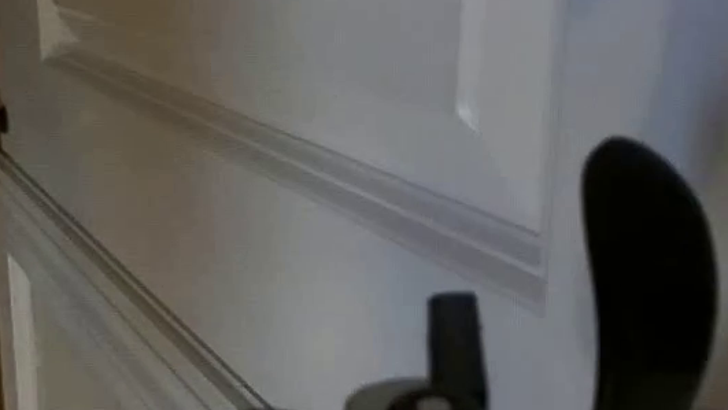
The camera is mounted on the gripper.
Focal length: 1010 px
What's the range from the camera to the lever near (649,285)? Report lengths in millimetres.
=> 165 mm
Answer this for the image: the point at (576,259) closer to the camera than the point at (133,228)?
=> yes
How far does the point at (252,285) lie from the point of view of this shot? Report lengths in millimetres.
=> 480 mm
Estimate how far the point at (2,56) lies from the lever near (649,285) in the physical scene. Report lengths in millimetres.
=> 1035 mm
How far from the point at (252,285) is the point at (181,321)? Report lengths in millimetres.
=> 126 mm
